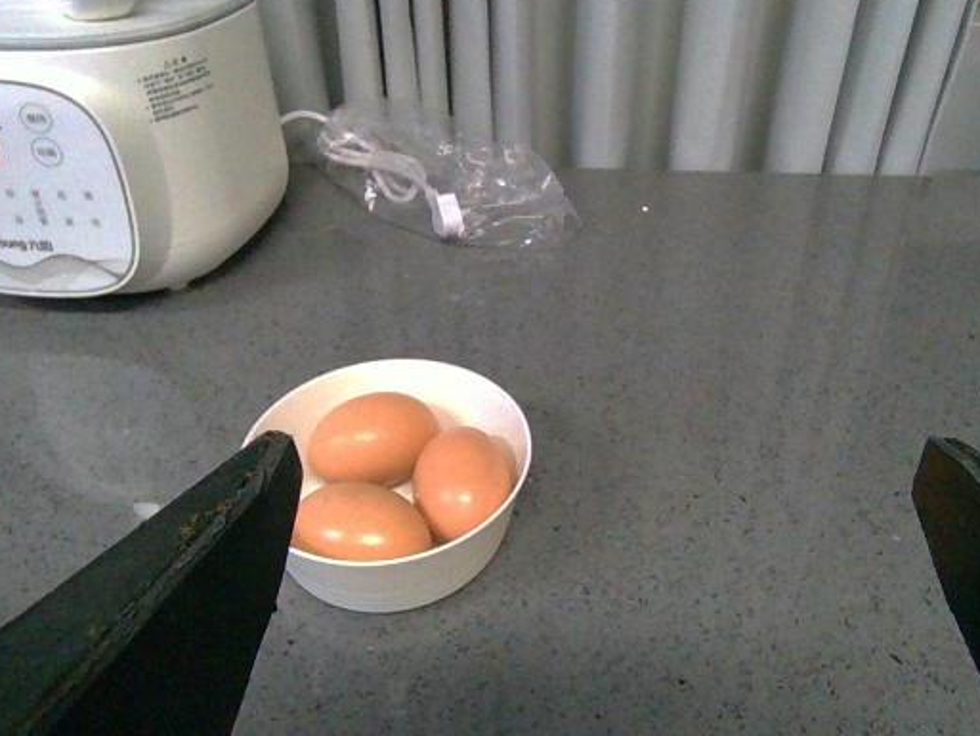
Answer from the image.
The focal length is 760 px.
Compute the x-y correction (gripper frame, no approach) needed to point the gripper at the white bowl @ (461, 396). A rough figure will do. 4cm left, then 15cm down
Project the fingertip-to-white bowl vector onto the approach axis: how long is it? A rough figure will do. 21cm
